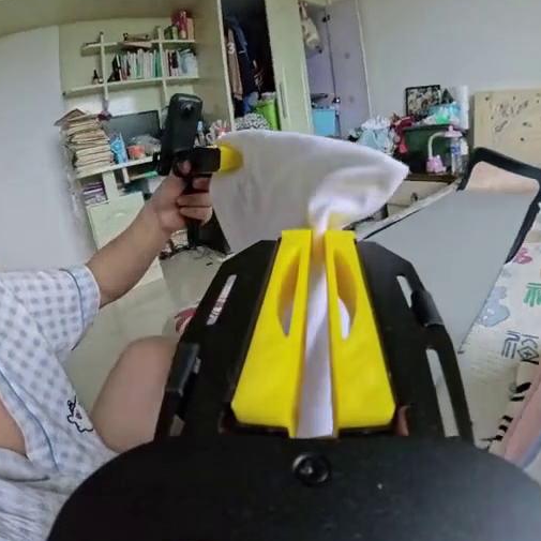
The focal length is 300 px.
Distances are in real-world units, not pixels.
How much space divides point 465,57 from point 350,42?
4.337 ft

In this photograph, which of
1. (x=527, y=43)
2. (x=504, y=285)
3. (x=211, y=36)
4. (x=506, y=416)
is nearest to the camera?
(x=506, y=416)

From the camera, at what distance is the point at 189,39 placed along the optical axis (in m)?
2.429

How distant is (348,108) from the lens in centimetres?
297.8

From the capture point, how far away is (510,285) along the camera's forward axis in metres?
0.596

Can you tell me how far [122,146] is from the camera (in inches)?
85.79

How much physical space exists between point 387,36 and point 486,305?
302.2 centimetres

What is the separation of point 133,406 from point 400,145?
2.626 metres

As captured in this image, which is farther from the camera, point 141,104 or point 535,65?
point 141,104

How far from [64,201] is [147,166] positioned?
89.7 centimetres

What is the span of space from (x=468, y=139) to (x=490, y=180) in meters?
0.814

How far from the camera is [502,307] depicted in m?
0.533

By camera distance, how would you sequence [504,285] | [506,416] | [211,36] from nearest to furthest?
[506,416] < [504,285] < [211,36]

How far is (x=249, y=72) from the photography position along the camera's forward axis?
2489 millimetres

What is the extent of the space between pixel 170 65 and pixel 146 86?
1.035 feet

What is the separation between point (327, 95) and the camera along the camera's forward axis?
3.070 meters

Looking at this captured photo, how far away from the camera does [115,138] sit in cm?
218.1

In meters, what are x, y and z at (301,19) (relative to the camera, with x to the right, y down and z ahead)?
(0.249, -2.709, 2.566)

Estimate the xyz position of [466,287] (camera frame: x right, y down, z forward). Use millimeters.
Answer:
(469, 51, 629)

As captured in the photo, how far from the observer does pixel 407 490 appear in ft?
0.137

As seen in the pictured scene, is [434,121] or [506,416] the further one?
[434,121]

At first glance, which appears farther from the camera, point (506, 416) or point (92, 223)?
point (92, 223)

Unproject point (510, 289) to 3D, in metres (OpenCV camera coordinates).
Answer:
(0.573, 0.061, 0.581)
